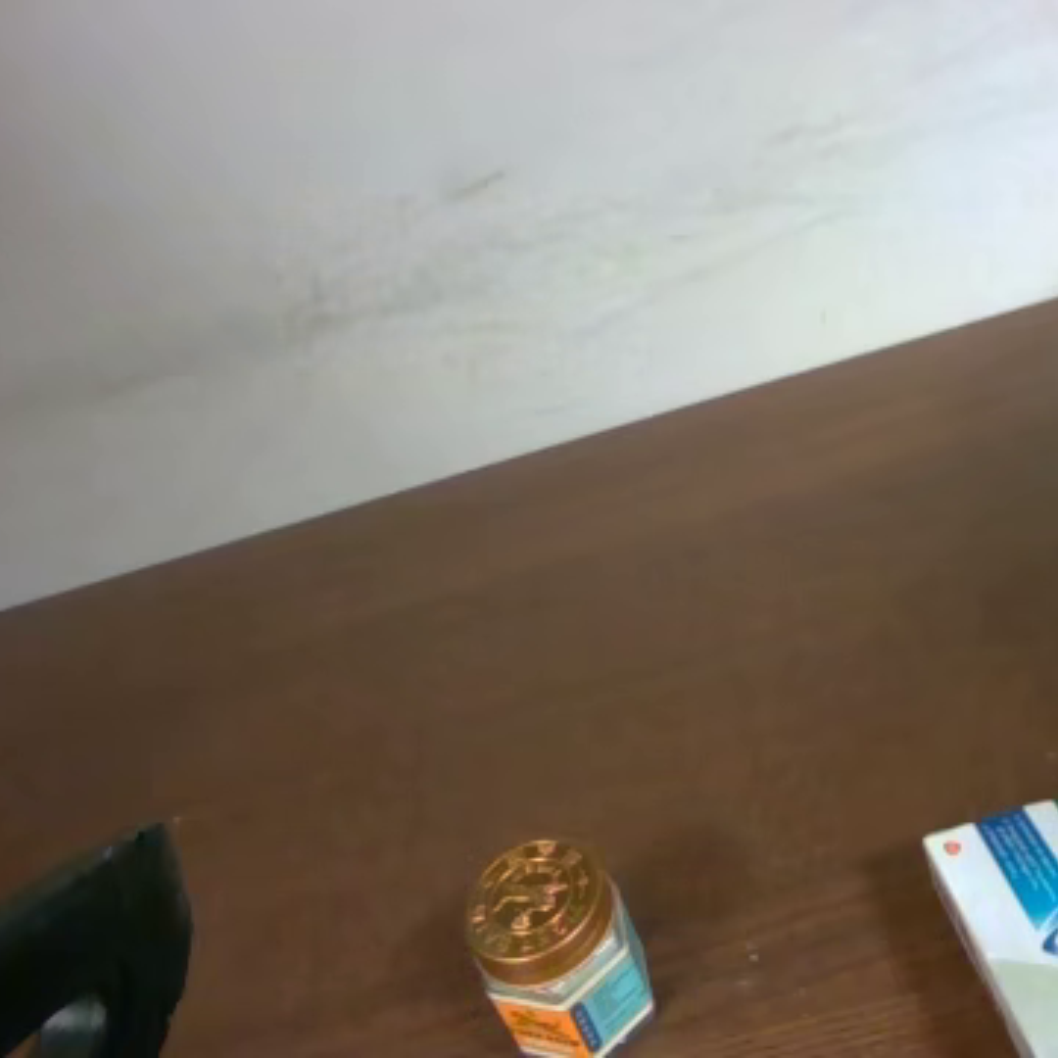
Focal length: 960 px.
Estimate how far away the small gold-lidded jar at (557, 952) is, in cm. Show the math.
Real span ~ 3.9 cm
Edges: (486, 982), (630, 922)
Span in the image = sqrt((630 - 486)**2 + (982 - 922)**2) = 156 px
Depth = focal length * real span / span in the image = 960 * 3.9 / 156 = 24.0 cm
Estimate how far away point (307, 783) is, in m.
0.397
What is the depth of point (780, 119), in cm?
54.9
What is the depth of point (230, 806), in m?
0.397
